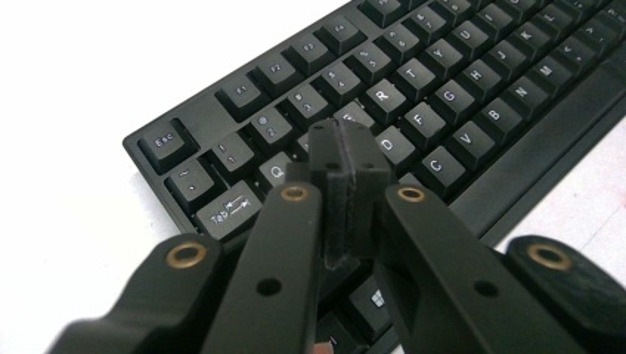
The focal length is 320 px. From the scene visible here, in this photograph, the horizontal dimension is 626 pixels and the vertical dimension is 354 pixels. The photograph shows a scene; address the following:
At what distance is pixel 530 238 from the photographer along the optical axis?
67mm

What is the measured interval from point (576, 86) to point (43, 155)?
0.811 feet

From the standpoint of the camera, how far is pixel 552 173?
5.24 inches

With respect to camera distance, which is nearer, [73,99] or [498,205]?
[498,205]

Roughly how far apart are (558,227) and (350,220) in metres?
0.109

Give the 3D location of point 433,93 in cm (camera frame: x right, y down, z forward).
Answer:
(5.2, -3.6, 13.9)

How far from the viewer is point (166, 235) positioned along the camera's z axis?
0.134 metres

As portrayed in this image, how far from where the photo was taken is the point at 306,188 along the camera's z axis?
0.082 m

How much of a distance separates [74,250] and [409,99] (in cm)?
15.4

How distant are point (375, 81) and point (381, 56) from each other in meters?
0.012

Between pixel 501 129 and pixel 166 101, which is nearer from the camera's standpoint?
pixel 501 129

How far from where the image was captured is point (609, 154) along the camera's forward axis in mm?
152

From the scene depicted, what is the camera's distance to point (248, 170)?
0.415 ft

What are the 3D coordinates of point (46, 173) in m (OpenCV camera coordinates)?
(-0.118, -0.002, 0.141)

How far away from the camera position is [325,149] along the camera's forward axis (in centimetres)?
9.5

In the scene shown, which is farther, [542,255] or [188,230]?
[188,230]

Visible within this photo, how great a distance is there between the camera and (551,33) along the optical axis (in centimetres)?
15.5

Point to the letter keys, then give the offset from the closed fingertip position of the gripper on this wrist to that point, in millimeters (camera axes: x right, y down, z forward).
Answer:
(456,89), offset (58, -34, 32)
